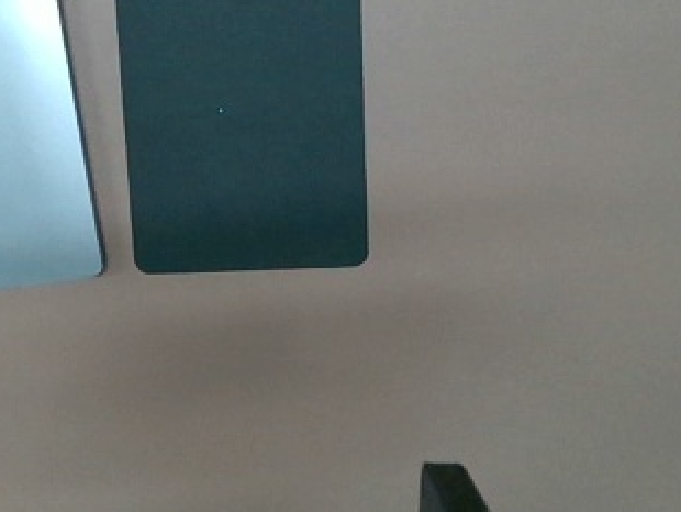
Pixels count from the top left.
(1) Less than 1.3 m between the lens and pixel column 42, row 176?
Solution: yes
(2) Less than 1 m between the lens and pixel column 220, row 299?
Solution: yes
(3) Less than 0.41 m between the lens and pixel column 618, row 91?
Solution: no
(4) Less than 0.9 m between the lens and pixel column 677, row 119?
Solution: yes
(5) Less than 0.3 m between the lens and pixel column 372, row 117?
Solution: no
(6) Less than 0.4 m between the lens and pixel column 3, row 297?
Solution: no
